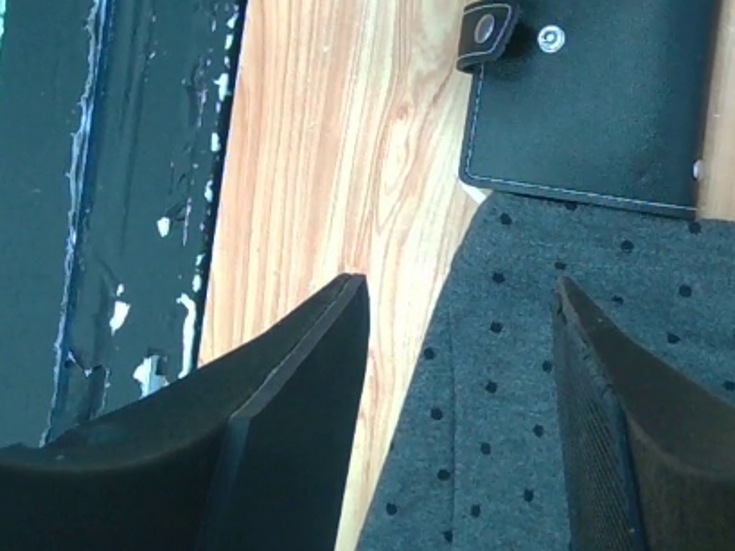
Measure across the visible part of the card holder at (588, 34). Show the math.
True size ≈ 8.2 cm
Edges: (461, 22), (713, 54)
Apparent size = sqrt((713 - 461)^2 + (54 - 22)^2) = 254 px
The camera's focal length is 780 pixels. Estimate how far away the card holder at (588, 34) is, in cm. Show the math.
Depth = focal length * true size / apparent size = 780 * 8.2 / 254 = 25.2 cm
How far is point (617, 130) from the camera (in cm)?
24.9
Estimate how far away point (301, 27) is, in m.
0.30
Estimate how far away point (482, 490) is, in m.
0.27
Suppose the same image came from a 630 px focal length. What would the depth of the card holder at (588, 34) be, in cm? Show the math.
Depth = focal length * true size / apparent size = 630 * 8.2 / 254 = 20.3 cm
